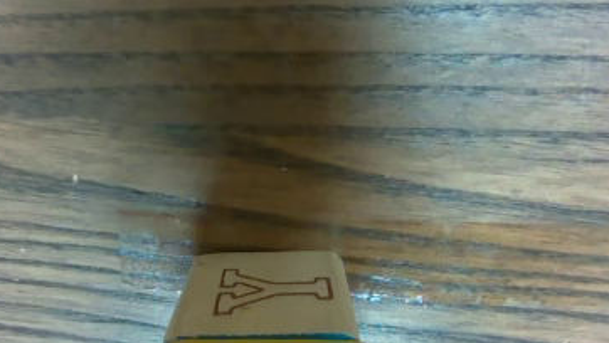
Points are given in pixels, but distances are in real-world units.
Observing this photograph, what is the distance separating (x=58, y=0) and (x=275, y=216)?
0.188 feet

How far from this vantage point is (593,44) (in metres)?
0.100

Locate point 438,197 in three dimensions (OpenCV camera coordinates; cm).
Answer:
(2.6, 0.5, 10.8)

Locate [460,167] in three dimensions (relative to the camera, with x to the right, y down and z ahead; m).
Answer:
(0.030, -0.001, 0.106)

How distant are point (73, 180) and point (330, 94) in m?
0.054

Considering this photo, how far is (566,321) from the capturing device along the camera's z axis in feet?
0.376

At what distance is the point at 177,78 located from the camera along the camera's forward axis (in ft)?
0.335

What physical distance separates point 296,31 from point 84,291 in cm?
7.0

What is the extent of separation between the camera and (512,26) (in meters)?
0.099

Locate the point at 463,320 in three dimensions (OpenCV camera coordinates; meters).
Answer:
(0.033, 0.031, 0.115)

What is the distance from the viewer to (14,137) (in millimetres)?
105

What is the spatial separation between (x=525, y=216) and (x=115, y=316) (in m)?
0.088

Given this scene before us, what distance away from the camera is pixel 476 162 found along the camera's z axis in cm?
10.6

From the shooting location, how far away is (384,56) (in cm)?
10.1

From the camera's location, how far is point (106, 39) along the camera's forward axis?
0.100 m

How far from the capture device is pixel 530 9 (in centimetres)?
9.8

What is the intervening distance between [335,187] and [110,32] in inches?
2.03
